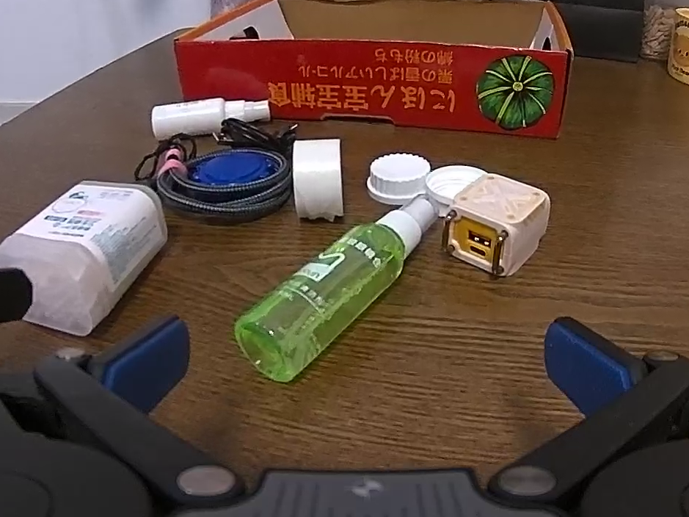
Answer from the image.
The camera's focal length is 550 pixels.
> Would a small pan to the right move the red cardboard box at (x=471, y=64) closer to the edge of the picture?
No
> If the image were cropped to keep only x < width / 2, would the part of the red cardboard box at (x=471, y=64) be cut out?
Yes
